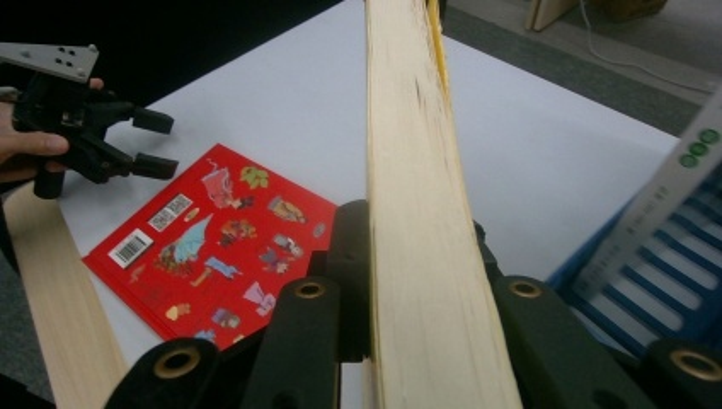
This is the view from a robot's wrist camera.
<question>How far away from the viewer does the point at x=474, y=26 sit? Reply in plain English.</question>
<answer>The distance between the lens and the point at x=474, y=26 is 1658 millimeters.</answer>
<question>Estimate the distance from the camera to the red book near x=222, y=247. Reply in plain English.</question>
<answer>The distance from the camera to the red book near x=222, y=247 is 333 millimeters.</answer>
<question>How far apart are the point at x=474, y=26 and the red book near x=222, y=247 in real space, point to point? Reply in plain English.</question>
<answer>As the crow flies, the point at x=474, y=26 to the red book near x=222, y=247 is 1694 millimeters.</answer>
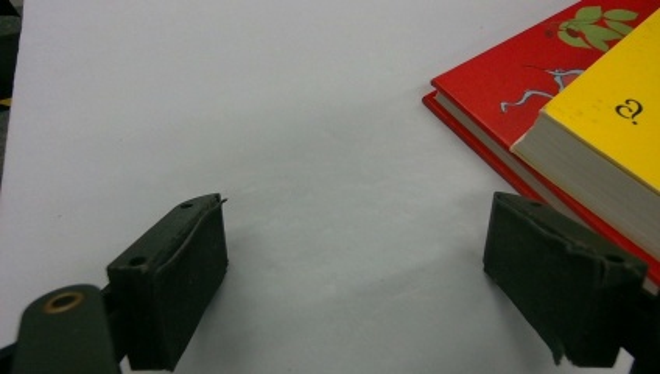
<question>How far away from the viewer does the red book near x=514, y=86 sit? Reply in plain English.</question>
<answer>The distance between the lens and the red book near x=514, y=86 is 123 millimeters.</answer>
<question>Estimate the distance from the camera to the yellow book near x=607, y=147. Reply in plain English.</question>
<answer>The distance from the camera to the yellow book near x=607, y=147 is 86 millimeters.</answer>
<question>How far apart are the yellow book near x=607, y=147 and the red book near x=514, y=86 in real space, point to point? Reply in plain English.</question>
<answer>As the crow flies, the yellow book near x=607, y=147 to the red book near x=514, y=86 is 45 millimeters.</answer>
